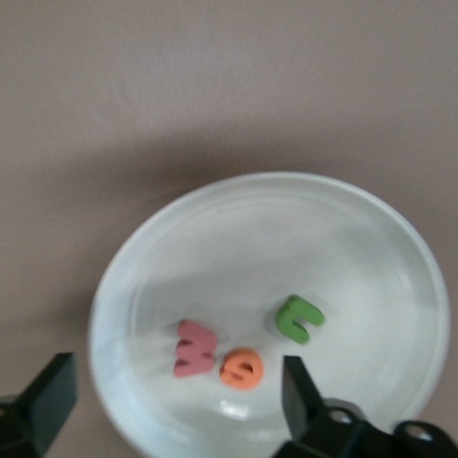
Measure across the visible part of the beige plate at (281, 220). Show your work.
Actual size ≈ 19.6 cm
Edge pixels: (89, 351), (442, 277)
Size in pixels = √((442 - 89)² + (351 - 277)²) = 361 px
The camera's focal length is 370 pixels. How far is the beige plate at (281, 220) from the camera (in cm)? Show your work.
Depth = focal length · actual size / size in pixels = 370 · 19.6 / 361 = 20.1 cm
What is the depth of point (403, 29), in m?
0.19
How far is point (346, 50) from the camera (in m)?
0.19
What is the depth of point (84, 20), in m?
0.18
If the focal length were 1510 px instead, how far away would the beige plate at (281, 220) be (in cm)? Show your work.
Depth = focal length · actual size / size in pixels = 1510 · 19.6 / 361 = 82.0 cm
